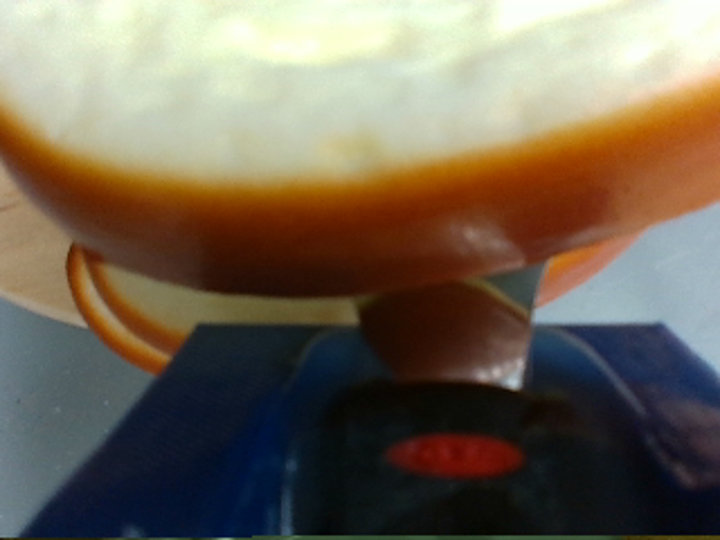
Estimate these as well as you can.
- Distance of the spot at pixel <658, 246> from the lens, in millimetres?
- approx. 149 mm
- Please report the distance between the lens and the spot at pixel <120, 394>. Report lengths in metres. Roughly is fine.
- approx. 0.15 m
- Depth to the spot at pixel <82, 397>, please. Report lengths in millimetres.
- approx. 147 mm
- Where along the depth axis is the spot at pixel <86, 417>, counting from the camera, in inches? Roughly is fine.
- approx. 6 in
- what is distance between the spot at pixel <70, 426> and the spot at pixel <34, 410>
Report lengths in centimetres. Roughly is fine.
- approx. 1 cm
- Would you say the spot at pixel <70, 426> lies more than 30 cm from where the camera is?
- no
